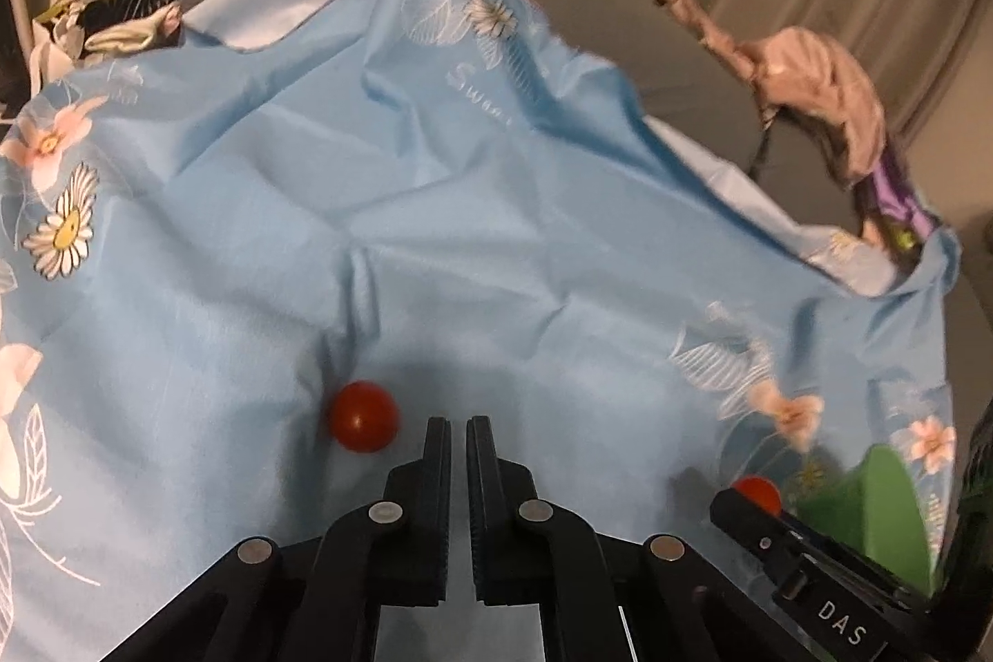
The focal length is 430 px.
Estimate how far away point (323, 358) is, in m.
0.151
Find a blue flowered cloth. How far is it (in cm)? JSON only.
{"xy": [370, 171], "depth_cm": 26.4}
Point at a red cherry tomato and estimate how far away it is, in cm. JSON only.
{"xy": [362, 420], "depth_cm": 15.1}
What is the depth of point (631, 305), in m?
0.236
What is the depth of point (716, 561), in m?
0.178
